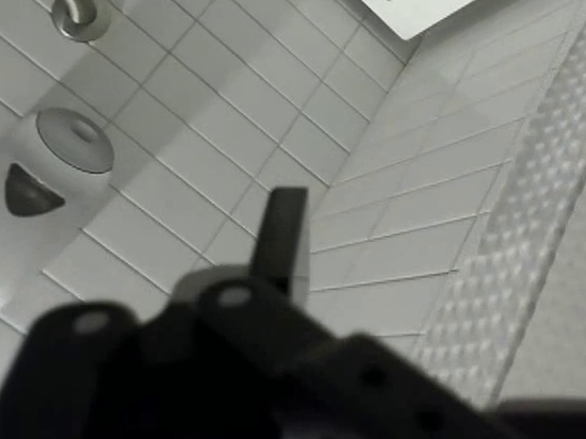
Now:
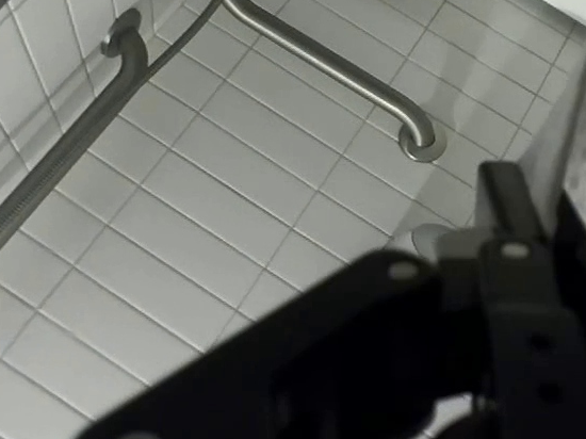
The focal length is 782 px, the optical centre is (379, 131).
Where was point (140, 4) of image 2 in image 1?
out of view
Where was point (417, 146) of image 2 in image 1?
[73, 22]
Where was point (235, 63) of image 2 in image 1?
out of view
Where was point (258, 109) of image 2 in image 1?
out of view
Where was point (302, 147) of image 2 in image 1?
out of view
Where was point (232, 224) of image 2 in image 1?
out of view
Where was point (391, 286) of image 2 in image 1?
on the gripper
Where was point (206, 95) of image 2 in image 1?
out of view
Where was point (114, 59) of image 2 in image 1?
out of view
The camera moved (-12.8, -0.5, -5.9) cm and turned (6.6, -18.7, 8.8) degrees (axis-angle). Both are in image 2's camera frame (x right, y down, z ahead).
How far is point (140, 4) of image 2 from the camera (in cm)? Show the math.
Match in image 1: out of view, so can't triangulate
Depth ≈ 110.6 cm
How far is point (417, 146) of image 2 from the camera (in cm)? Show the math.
Match in image 1: (73, 22)
Lens distortion: small
Corrected for the turn = (73, 22) rotated by (-6.6, 18.7, -8.8) degrees = (338, 143)
Shift in x = 338 - 417 = -79 px
Pixels from centre = 338 - 379 = -41 px
Depth = (focal length × move right - pixels from centre × move ahead) / shift = (782 × (-12.8) - (-41) × (-5.9)) / (-79) = (-10009.6 - 241.9) / (-79) = -10251.5 / (-79) = 129.8 cm
